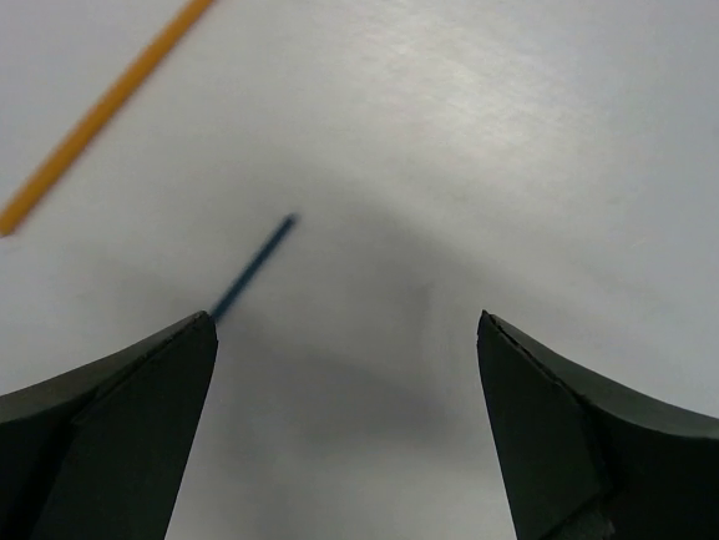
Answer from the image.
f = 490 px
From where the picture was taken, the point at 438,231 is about 19cm away.
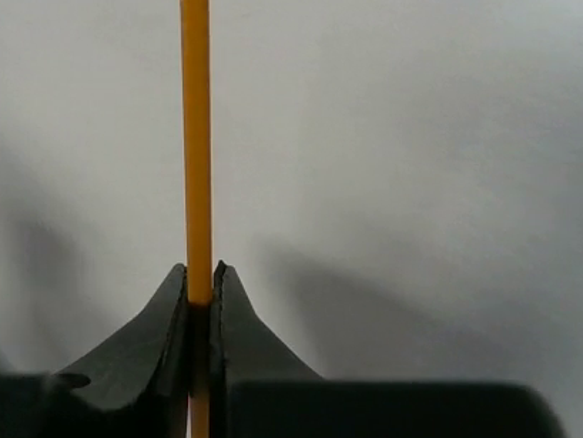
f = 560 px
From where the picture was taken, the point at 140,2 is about 20cm away.
